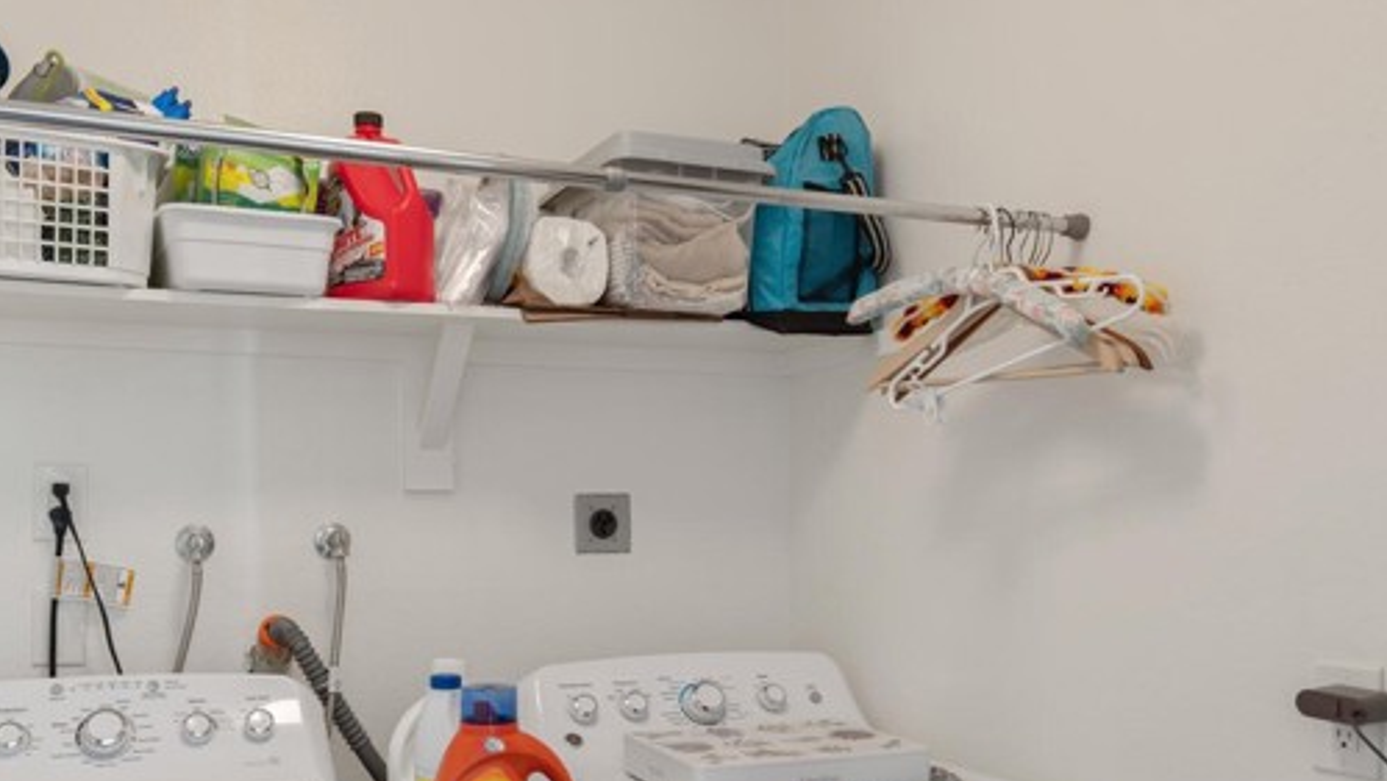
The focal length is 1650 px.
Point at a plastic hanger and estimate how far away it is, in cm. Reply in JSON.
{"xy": [1035, 304], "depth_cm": 181.6}
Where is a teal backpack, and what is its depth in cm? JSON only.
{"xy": [818, 240], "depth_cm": 228.8}
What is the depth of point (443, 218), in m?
2.216
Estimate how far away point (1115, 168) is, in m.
1.958
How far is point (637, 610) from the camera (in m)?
2.587
